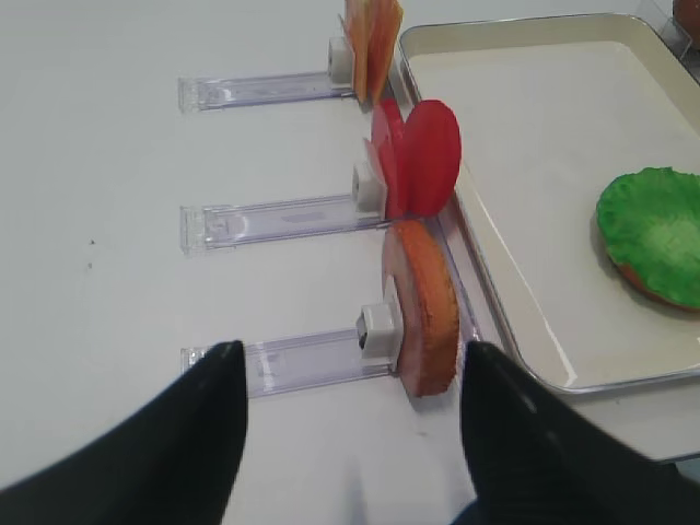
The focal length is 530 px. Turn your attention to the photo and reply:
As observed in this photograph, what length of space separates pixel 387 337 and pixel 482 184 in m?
0.18

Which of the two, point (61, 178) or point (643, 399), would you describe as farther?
point (61, 178)

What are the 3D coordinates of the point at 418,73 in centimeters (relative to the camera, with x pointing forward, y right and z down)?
(50.7, 6.3, -15.5)

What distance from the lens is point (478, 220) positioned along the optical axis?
402mm

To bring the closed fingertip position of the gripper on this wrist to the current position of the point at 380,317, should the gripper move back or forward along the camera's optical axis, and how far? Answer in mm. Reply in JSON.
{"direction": "forward", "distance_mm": 180}

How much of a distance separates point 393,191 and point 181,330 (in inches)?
6.71

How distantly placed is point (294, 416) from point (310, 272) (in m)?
0.10

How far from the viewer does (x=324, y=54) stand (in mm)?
532

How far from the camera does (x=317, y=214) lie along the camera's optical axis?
0.41m

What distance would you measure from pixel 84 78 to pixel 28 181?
0.416ft

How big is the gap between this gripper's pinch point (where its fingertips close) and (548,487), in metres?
0.05

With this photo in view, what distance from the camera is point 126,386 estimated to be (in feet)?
1.10

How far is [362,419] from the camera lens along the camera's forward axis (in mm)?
319

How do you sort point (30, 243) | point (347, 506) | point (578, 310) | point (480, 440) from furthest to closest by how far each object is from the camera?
point (30, 243), point (578, 310), point (347, 506), point (480, 440)

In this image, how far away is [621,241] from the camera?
357 mm

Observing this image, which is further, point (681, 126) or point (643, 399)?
point (681, 126)

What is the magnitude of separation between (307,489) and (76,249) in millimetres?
243

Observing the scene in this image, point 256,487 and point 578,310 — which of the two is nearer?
point 256,487

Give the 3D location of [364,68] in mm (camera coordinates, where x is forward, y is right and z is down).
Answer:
(447, 11, -141)

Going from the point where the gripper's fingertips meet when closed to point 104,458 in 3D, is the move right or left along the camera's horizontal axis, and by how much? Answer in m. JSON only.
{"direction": "left", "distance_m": 0.034}

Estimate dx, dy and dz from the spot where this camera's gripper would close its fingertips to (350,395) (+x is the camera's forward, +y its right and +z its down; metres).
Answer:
(0.207, -0.001, 0.068)

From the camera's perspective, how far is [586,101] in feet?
1.56

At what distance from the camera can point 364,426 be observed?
31.6 centimetres

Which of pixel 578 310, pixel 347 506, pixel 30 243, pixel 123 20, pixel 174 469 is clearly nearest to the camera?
pixel 174 469

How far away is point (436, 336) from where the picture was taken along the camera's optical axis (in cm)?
26.3

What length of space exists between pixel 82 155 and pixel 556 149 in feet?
1.29

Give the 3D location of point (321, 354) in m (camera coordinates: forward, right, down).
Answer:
(0.343, -0.019, 0.075)
